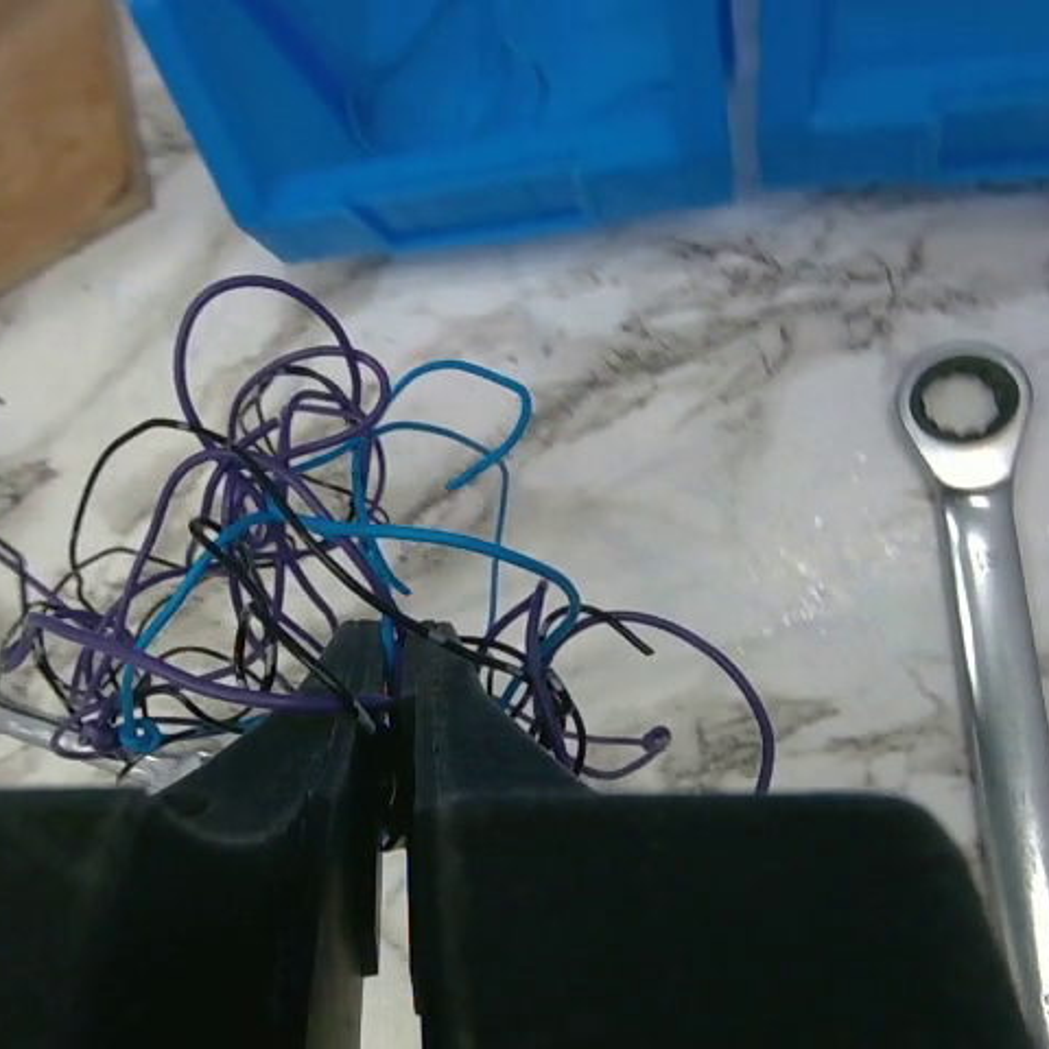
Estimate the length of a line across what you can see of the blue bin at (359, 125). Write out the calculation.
Physical span ≈ 15.1 cm
Edges: (191, 130), (726, 130)
Span in pixels = 726 - 191 = 535 px
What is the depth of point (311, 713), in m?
0.10
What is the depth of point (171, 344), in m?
0.35
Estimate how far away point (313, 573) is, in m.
0.31
